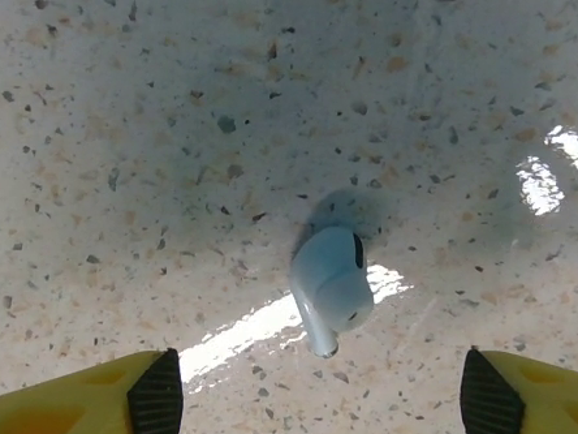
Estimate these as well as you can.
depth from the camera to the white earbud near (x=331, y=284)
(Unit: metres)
It's 0.108 m away.

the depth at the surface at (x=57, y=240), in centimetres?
Approximately 12.1 cm.

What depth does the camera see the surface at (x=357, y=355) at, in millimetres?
It's 124 mm away.

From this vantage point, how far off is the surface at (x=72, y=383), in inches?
The surface at (x=72, y=383) sits about 3.1 in away.

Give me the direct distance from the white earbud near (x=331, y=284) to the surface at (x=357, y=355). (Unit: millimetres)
Approximately 26 mm.

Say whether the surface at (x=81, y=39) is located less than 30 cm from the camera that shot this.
yes

